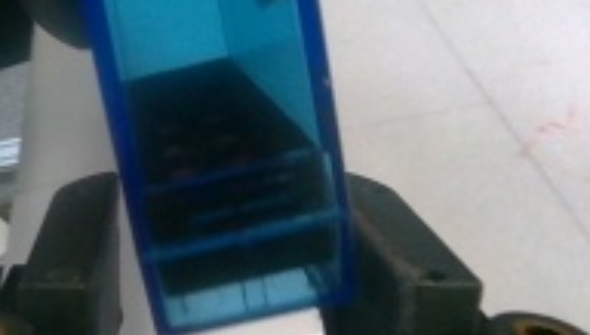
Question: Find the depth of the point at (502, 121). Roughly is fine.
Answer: 281 millimetres

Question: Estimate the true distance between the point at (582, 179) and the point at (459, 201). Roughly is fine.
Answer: 42 millimetres

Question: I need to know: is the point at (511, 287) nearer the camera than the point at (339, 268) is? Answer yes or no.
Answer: No

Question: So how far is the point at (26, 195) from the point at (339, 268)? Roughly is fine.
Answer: 215 millimetres

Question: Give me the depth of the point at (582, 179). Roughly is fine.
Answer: 256 millimetres

